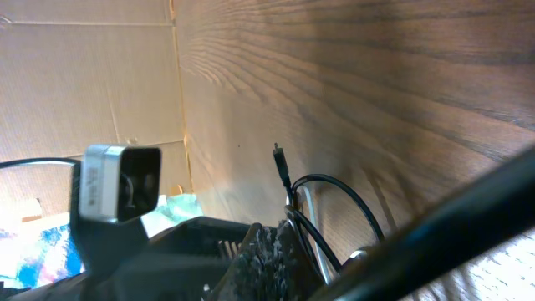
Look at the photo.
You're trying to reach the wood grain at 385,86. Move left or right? right
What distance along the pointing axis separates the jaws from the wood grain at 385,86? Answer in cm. 7.4cm
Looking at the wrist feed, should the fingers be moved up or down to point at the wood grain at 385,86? up
